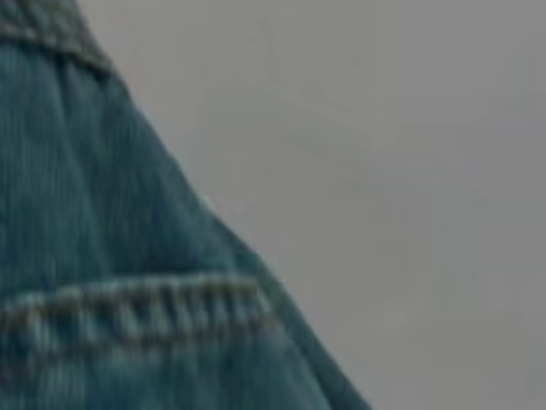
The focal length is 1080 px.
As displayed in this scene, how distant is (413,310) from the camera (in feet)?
1.318

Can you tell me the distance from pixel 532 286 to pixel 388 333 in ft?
0.194

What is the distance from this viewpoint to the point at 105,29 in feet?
1.381

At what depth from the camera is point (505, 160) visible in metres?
0.369

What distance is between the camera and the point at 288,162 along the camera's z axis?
0.404m

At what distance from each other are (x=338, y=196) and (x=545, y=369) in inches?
3.80

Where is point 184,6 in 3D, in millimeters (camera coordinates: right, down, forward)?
(-32, -72, 403)

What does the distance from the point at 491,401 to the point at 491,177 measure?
8.7 centimetres

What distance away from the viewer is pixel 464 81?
367mm

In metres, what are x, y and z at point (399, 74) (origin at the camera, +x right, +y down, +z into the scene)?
(0.043, -0.044, 0.376)

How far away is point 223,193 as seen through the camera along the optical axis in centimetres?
42.1

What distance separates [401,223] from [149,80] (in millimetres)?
111

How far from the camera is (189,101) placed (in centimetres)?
41.4

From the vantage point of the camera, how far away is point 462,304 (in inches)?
15.44

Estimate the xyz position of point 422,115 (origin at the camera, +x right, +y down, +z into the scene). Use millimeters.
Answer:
(51, -30, 377)

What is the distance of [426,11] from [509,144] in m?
0.052

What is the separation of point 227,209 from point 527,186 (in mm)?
117

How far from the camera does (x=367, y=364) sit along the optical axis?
0.417m
